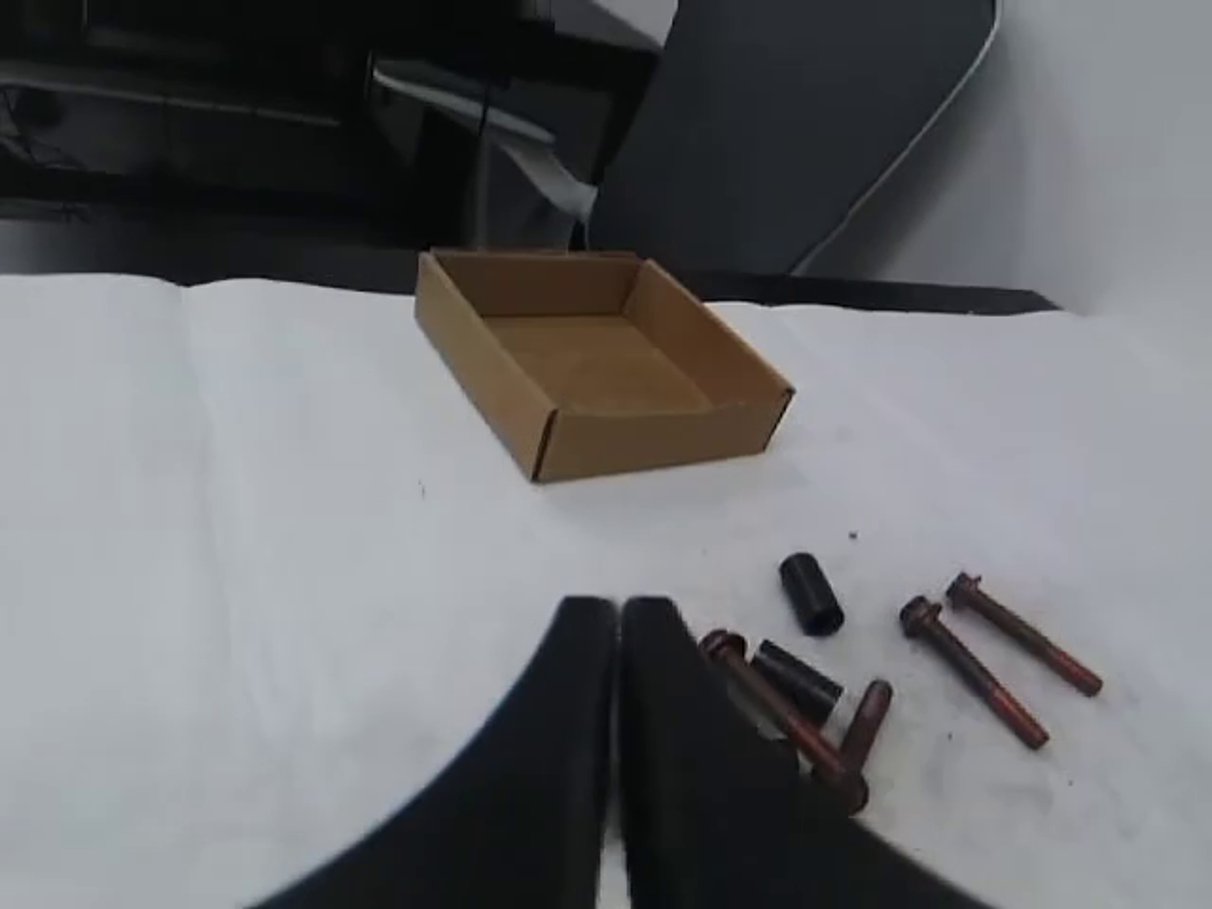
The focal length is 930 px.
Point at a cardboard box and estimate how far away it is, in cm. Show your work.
Pixel: (591, 360)
Endpoints: (447, 365), (772, 370)
Apparent span = √((772 - 447)² + (370 - 365)²) = 325 px
Physical span ≈ 17.4 cm
Distance = focal length × physical span / apparent span = 930 × 17.4 / 325 = 49.8 cm
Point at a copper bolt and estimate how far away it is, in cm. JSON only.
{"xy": [726, 648], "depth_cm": 35.0}
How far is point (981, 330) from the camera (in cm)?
77.0
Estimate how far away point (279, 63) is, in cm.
286.4
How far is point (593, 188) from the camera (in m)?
1.331
